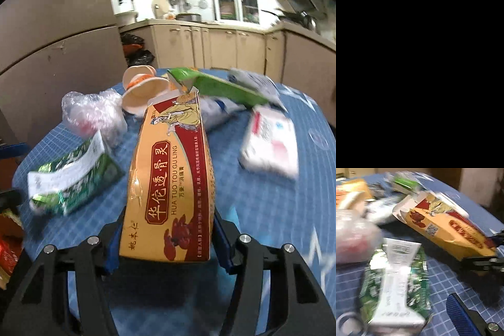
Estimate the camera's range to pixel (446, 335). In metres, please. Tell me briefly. That's 0.152 meters.
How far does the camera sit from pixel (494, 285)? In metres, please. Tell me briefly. 0.213 meters.
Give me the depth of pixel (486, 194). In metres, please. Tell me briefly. That's 1.409 meters.
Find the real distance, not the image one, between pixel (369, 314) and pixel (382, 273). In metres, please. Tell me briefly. Around 0.060 meters, point to point.
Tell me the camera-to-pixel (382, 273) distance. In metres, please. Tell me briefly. It's about 0.168 meters away.
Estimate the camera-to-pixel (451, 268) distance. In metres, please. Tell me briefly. The depth is 0.225 meters.
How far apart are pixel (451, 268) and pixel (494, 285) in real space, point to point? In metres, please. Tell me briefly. Looks like 0.076 meters.
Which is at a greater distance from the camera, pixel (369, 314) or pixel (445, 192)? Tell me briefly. Pixel (445, 192) is deeper.
